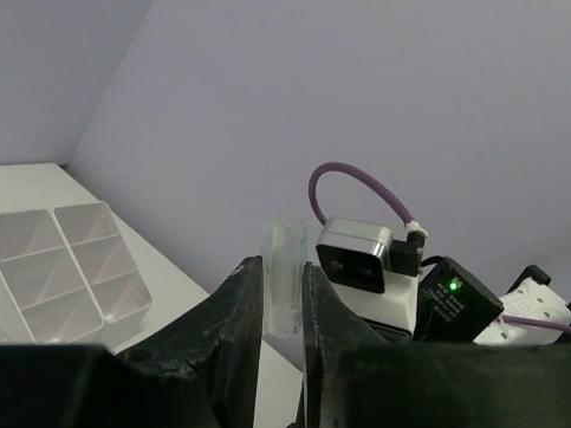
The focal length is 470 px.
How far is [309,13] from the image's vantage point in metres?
0.78

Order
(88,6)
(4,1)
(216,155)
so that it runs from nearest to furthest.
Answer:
(4,1), (88,6), (216,155)

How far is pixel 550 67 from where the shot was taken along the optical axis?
0.68 meters

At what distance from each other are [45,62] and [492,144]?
2.384 ft

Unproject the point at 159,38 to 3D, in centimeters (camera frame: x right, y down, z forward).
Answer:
(-23.5, -32.7, 87.5)

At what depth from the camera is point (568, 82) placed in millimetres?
673

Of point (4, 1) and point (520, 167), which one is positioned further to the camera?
point (520, 167)

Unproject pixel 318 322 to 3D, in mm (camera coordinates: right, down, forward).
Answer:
(7, 22, 93)

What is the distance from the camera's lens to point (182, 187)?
905 millimetres

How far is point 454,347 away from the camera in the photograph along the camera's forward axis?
3.4 cm

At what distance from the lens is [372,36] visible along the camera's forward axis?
0.75 m

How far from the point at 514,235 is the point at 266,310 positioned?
0.69m

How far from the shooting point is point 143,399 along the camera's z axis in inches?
1.81

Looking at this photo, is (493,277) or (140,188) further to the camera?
(140,188)

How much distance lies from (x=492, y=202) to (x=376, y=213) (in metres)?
0.19

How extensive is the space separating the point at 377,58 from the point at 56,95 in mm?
560

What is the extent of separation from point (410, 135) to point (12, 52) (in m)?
0.62

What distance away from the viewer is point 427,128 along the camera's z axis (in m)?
0.75

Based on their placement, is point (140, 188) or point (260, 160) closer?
point (260, 160)

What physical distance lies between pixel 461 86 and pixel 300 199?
12.73 inches

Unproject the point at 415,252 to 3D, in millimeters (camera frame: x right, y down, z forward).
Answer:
(74, 22, 261)

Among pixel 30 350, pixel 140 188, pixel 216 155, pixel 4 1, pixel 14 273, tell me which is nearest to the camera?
pixel 30 350

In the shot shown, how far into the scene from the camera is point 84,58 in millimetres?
825
